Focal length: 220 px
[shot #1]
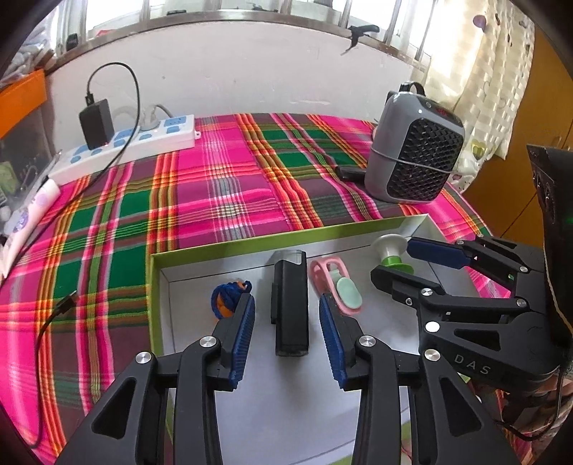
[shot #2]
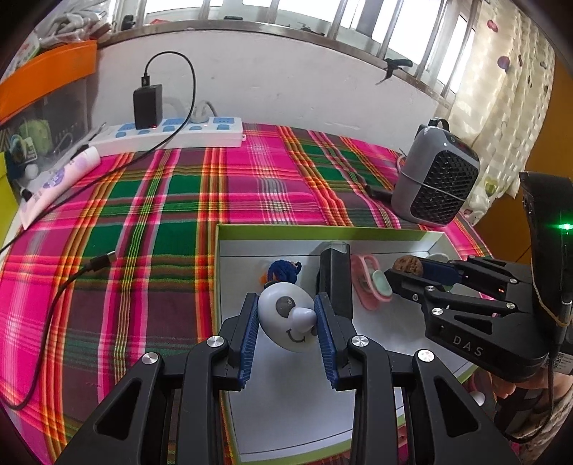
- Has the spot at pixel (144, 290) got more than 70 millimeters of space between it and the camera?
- Yes.
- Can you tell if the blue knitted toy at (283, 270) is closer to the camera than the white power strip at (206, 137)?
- Yes.
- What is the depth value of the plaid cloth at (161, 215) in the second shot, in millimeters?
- Around 180 millimeters.
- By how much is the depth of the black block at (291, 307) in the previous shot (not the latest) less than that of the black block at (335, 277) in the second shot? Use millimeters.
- 23 millimeters.
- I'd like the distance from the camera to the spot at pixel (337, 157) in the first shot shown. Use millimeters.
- Around 290 millimeters.
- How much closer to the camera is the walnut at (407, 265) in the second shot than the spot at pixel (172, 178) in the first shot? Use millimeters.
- 52 millimeters.
